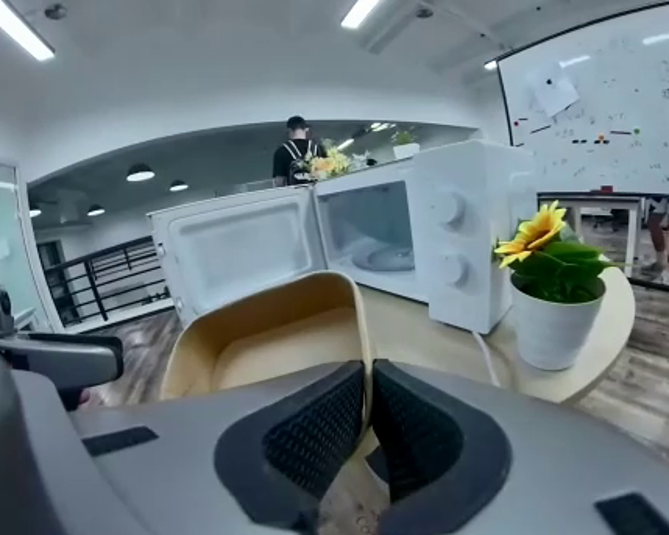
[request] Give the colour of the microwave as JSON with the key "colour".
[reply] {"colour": "white"}
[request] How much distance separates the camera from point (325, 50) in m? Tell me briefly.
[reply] About 2.74 meters.
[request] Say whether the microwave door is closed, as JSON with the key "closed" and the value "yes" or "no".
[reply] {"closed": "no"}
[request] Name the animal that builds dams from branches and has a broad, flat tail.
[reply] Beaver
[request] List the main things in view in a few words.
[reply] Microwave, tan tray, potted flower, table, whiteboard, person, gripper
